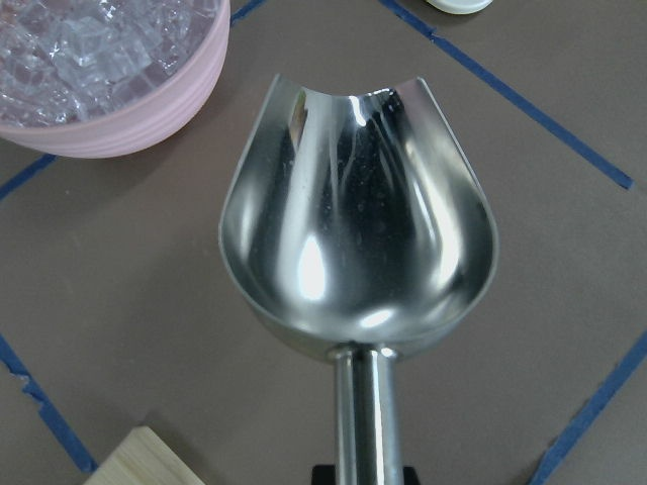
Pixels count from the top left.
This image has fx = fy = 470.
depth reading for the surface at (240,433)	30 cm
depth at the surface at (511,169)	35 cm
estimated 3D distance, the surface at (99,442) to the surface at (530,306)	30 cm
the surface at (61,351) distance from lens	31 cm
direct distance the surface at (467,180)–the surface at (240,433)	22 cm
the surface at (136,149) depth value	30 cm
